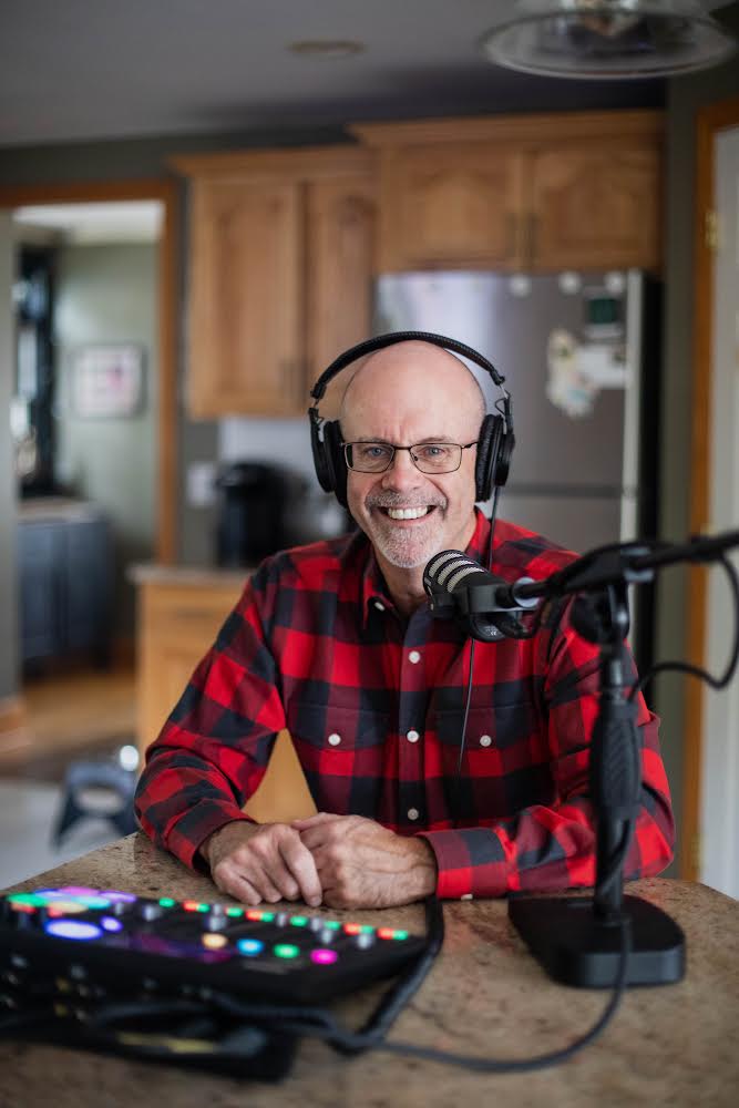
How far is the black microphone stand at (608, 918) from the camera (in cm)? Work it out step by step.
Edge pixels: (587, 595), (656, 987)
True span parallel to the image plane ≈ 31.6 cm
Span in pixels = √((656 - 587)² + (987 - 595)²) = 398 px
Focal length ≈ 1310 px
Distance = focal length · true span / span in pixels = 1310 · 31.6 / 398 = 104.0 cm
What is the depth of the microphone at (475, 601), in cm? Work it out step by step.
Edge pixels: (424, 572), (530, 632)
True span parallel to the image plane ≈ 11.0 cm
Span in pixels = √((530 - 424)² + (632 - 572)²) = 122 px
Distance = focal length · true span / span in pixels = 1310 · 11.0 / 122 = 118.1 cm
